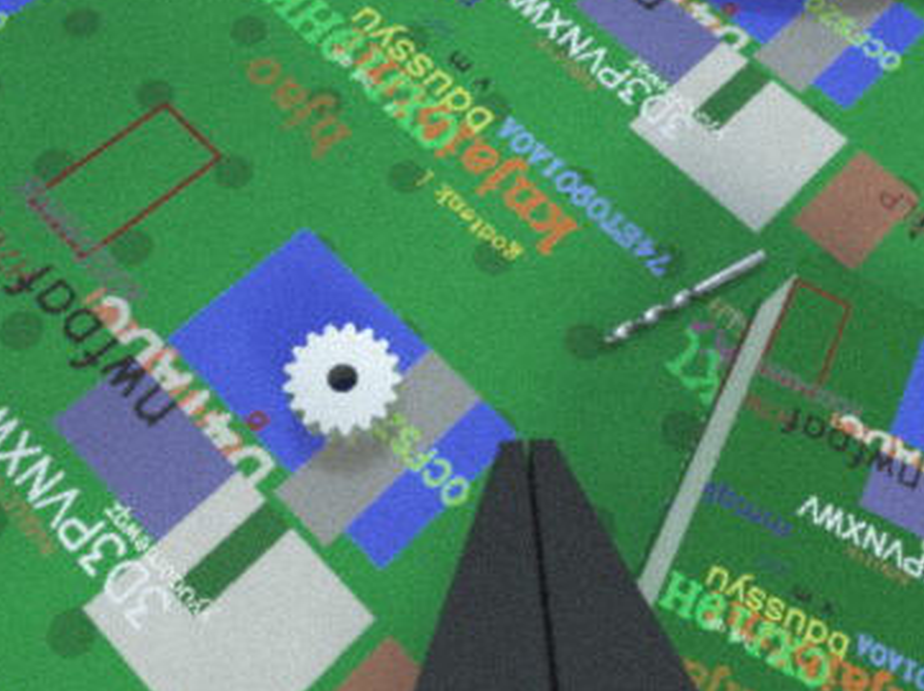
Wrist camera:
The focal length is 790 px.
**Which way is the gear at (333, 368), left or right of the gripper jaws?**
left

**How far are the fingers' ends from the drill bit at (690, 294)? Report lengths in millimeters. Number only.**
117

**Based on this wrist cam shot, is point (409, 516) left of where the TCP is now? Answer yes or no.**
Yes.

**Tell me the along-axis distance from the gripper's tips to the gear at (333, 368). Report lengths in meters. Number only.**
0.066

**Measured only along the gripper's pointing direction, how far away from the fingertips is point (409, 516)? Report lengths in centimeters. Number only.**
4.1

